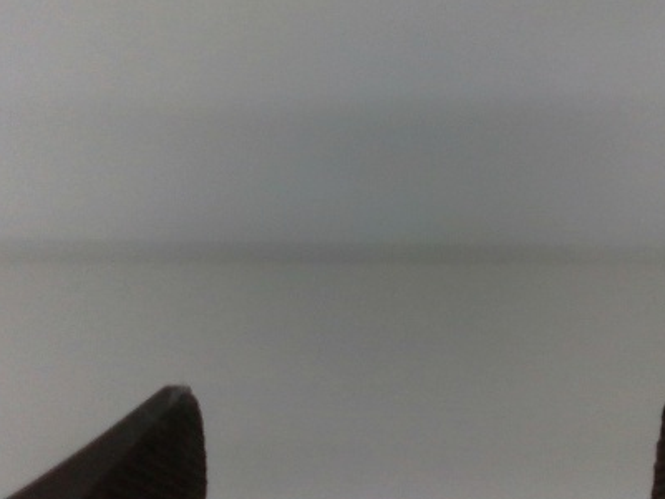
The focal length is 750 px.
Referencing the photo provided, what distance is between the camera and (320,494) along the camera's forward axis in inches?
21.93

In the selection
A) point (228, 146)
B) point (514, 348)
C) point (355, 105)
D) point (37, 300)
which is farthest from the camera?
point (37, 300)

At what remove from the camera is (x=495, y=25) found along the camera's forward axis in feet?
1.583

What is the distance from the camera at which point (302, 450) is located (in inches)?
22.81

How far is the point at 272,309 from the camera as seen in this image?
660 mm

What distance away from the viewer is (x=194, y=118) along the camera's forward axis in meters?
0.559

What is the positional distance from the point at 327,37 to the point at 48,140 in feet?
0.765

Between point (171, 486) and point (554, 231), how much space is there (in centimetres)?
57.6

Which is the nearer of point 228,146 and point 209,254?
point 228,146

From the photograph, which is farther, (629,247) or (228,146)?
(629,247)

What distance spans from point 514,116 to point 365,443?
27.2 cm

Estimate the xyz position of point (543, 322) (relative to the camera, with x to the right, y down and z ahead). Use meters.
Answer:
(0.181, 0.063, 0.635)

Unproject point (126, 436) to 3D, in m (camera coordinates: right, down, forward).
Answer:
(-0.026, 0.024, 0.099)

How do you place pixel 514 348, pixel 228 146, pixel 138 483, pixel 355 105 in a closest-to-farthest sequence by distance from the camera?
pixel 138 483 < pixel 355 105 < pixel 228 146 < pixel 514 348

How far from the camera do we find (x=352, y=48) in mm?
503

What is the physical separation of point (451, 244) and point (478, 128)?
0.138 m

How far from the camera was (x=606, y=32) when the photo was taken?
482 millimetres

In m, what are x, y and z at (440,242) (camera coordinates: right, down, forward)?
(0.095, -0.006, 0.658)

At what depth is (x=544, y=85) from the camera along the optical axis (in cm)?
51.8

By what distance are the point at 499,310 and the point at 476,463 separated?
14.0 cm

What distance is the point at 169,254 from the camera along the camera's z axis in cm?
69.3

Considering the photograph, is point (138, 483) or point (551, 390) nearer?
point (138, 483)

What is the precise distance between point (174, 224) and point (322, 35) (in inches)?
9.43
